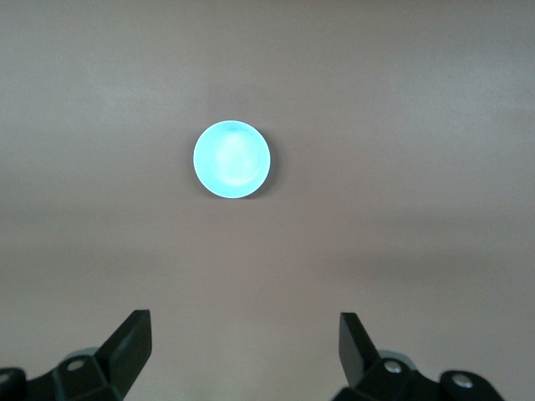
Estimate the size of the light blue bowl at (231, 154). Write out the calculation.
True span ≈ 12.1 cm
Opposite edges: (231, 120), (231, 197)
Span in pixels = 197 - 120 = 77 px
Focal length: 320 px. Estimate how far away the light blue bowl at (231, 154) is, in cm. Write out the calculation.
Depth = focal length × true span / span in pixels = 320 × 12.1 / 77 = 50.3 cm
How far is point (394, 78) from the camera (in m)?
0.511
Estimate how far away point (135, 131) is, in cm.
54.1
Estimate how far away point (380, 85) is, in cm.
51.4
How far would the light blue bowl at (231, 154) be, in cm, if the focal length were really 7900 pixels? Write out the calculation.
Depth = focal length × true span / span in pixels = 7900 × 12.1 / 77 = 1241.4 cm
